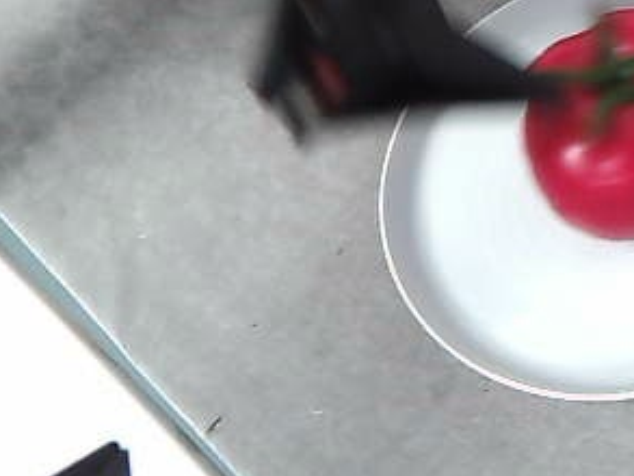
the depth at the plate located at (583, 325)? Give it in m. Leave out the unit.
0.366

Work out how far pixel (107, 184) is from the camera's viewpoint. Give it in m. Leave out the unit.
0.509

Do you think pixel (169, 271) or pixel (570, 200) is closer to the camera?
pixel (570, 200)

closer one? pixel (557, 193) / pixel (124, 68)
pixel (557, 193)

camera to pixel (223, 65) distance pls
Give it in m. Leave out the unit.
0.506

